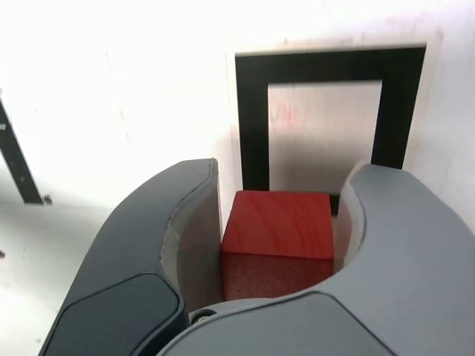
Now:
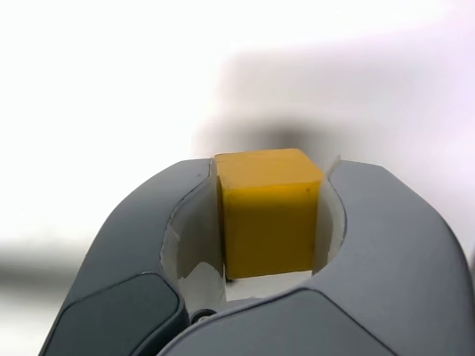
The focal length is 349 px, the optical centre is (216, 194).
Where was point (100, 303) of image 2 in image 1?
on the gripper
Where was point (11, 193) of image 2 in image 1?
[75, 49]
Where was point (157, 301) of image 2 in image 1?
on the gripper
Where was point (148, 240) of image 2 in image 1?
on the gripper
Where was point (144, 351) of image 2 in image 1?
on the gripper
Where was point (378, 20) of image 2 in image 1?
out of view
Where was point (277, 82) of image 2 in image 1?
out of view
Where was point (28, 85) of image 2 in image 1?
out of view
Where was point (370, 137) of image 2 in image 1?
out of view
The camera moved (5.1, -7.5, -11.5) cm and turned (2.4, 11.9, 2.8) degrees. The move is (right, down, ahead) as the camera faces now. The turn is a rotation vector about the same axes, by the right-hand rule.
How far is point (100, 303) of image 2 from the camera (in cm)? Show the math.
Same point in image 1: it moves with the camera, so can't triangulate
Estimated depth ~ 7.0 cm
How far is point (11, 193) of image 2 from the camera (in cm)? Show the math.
Same point in image 1: (75, 49)
Lens distortion: small
Corrected for the turn = (75, 49) rotated by (-2.4, -11.9, -2.8) degrees = (-23, 60)
Disparity in y = 60 - 193 = -133 px
Pixels from centre = 60 - 194 = -134 px
Depth = (focal length * move down - pixels from centre * move ahead) / disparity = (349 * (-7.5) - (-134) * (-11.5)) / (-133) = (-2617.5 - 1541) / (-133) = -4158.5 / (-133) = 31.3 cm
